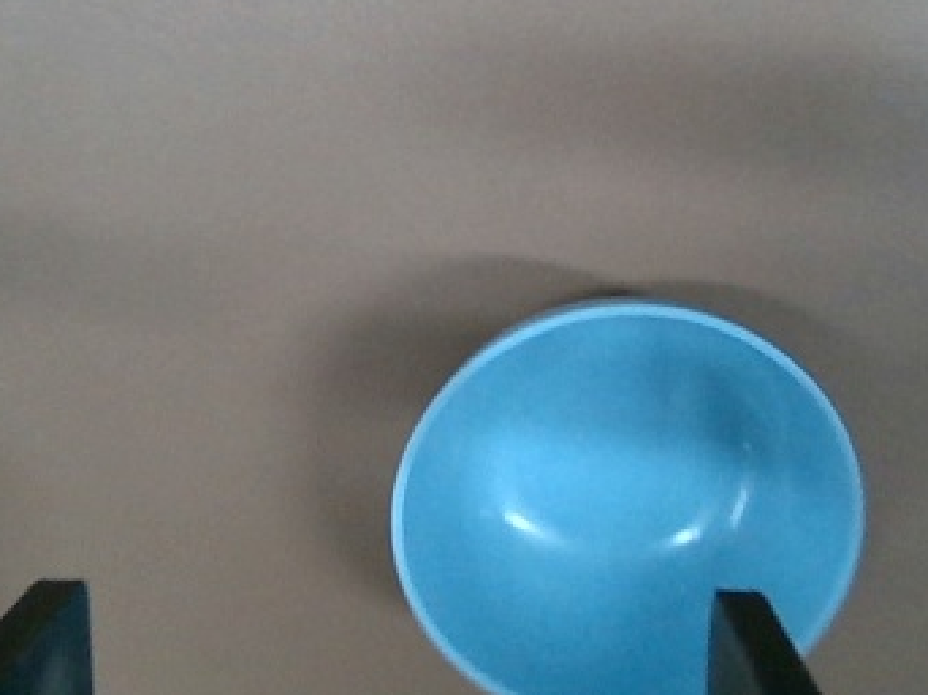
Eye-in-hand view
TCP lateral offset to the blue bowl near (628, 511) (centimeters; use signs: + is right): +6.4
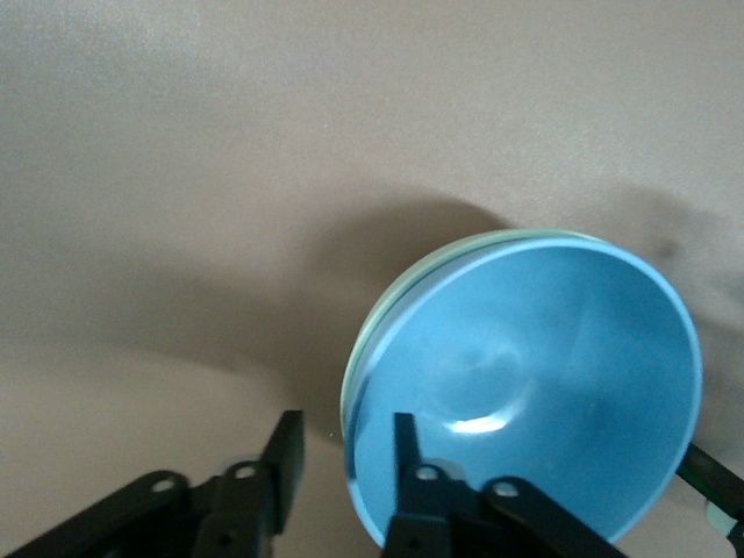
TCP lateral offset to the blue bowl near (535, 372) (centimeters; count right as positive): +8.0
